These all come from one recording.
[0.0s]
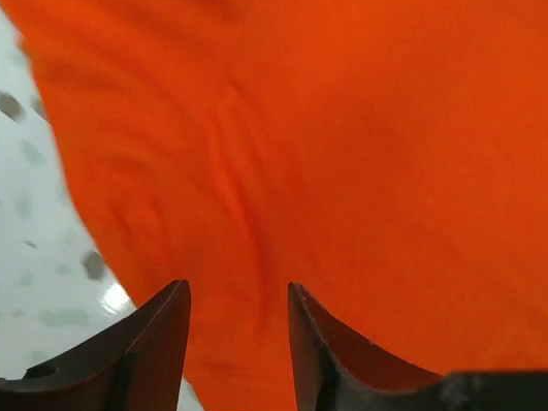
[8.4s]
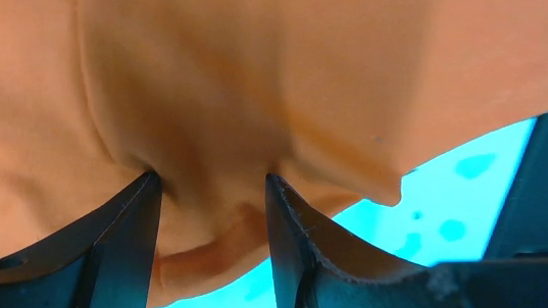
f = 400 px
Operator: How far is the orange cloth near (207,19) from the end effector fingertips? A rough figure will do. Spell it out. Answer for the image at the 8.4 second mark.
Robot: six centimetres
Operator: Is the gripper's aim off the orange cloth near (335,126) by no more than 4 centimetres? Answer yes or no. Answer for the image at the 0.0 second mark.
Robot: no
